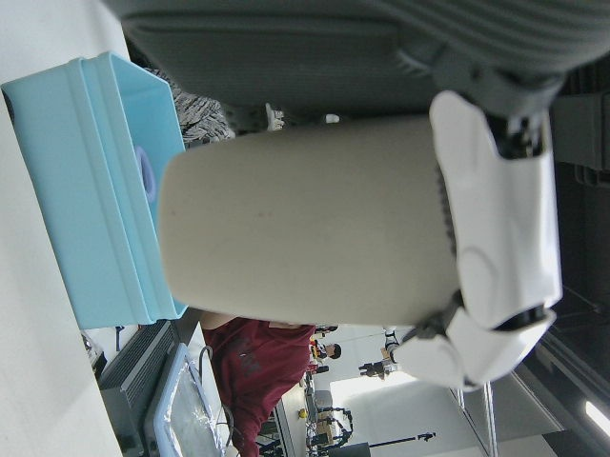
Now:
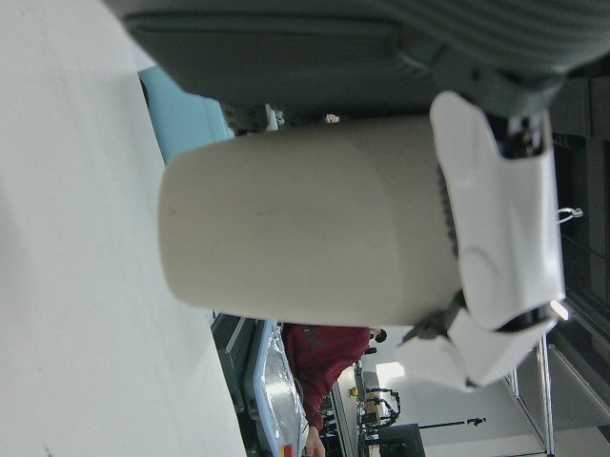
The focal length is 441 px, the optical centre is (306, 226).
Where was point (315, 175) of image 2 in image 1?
moved
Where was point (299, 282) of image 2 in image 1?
moved
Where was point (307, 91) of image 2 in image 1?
on the gripper
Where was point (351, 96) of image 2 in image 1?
on the gripper
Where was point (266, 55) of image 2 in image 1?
on the gripper
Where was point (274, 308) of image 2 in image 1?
moved
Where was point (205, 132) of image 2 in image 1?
[79, 149]
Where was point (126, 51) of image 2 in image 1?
out of view
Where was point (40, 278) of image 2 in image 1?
out of view
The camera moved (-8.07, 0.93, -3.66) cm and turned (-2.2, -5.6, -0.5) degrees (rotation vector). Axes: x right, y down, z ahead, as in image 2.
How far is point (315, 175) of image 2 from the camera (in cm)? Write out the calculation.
Match in image 1: it moved, so can't triangulate
Depth ≈ 11.3 cm
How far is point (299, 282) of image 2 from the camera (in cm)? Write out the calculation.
Match in image 1: it moved, so can't triangulate
Depth ≈ 11.5 cm
